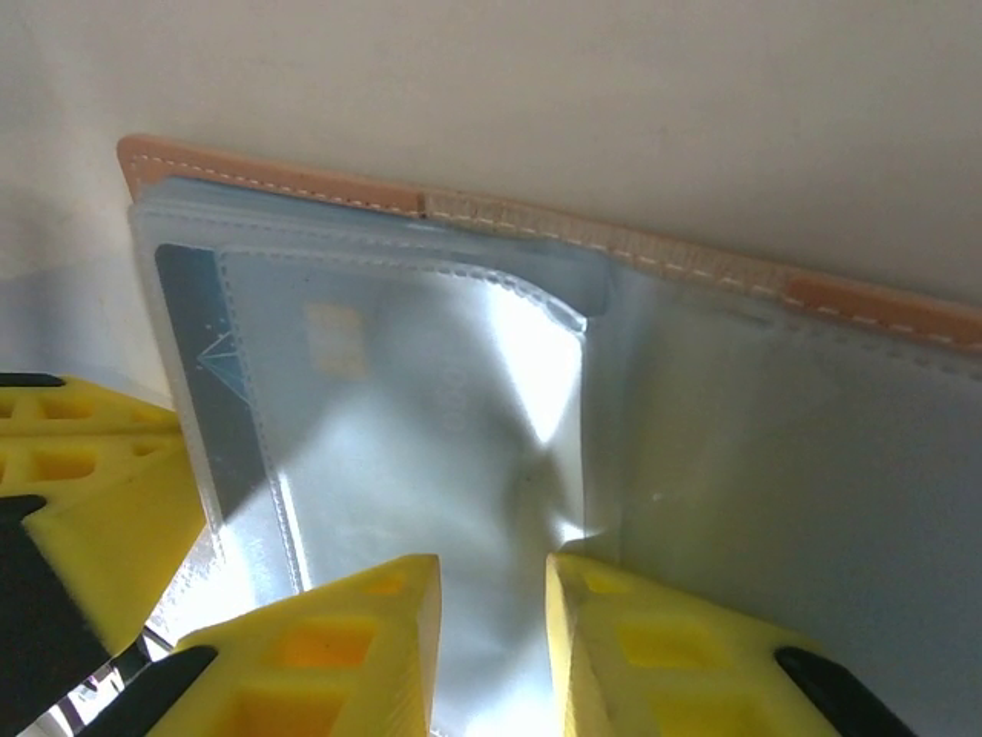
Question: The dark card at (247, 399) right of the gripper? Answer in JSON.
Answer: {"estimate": false}

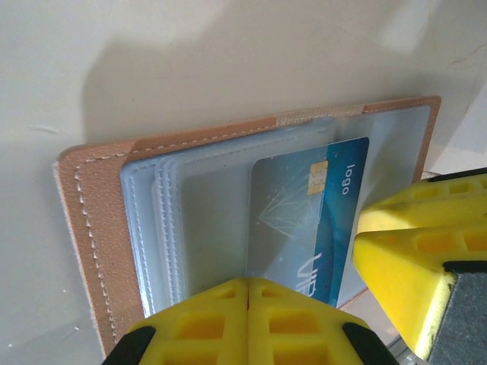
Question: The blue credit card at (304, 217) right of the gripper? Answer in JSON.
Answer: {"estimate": true}

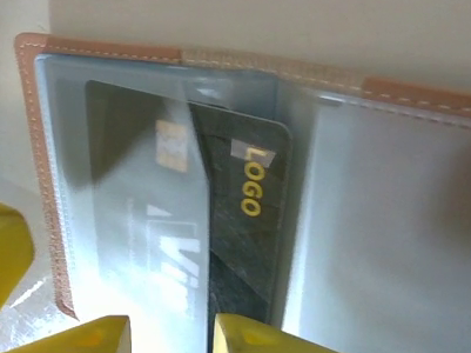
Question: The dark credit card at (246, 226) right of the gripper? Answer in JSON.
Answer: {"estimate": true}

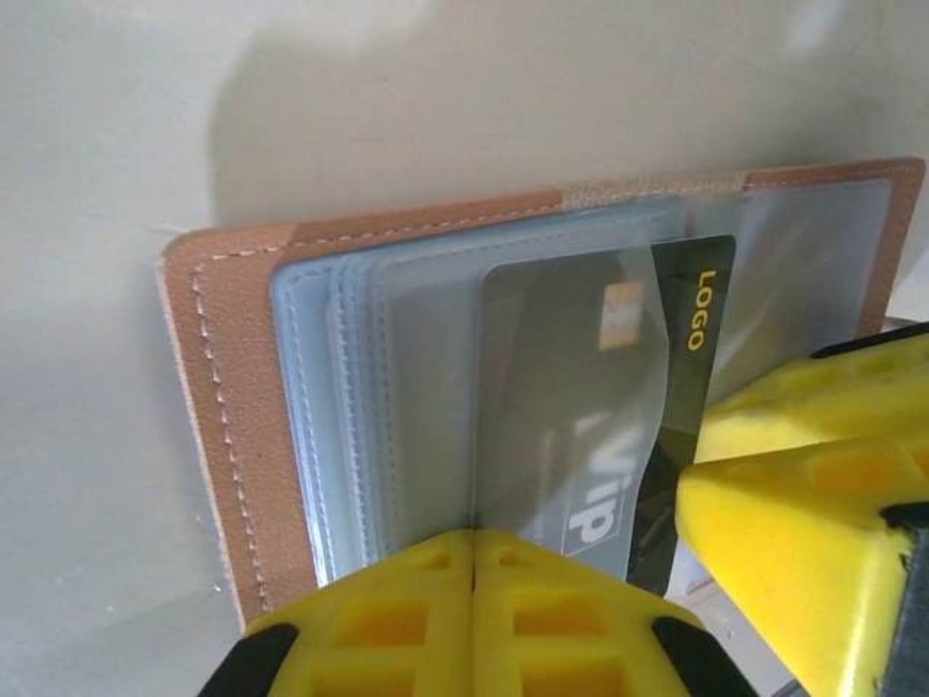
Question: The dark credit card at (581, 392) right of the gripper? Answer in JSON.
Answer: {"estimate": true}

